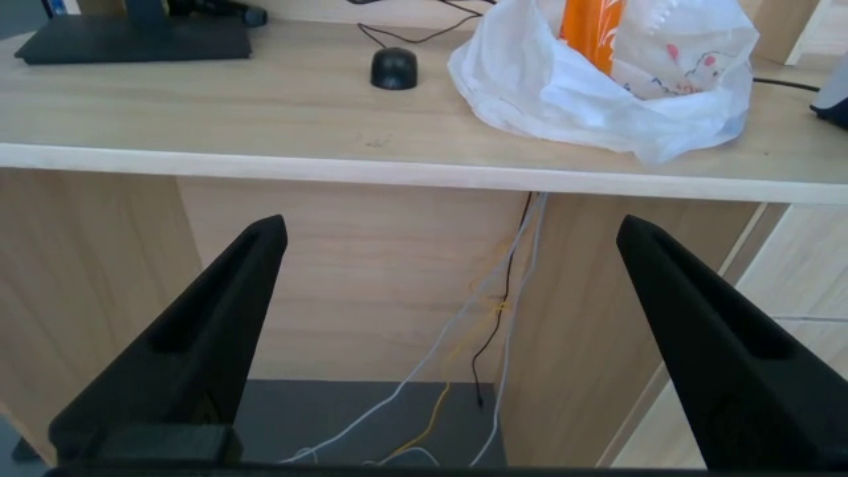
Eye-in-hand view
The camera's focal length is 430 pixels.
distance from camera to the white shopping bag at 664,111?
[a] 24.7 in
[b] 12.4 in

b

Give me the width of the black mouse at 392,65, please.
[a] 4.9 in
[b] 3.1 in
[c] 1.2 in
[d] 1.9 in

d

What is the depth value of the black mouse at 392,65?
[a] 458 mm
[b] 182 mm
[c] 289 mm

a

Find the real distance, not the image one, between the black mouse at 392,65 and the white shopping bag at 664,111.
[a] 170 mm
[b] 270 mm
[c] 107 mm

b

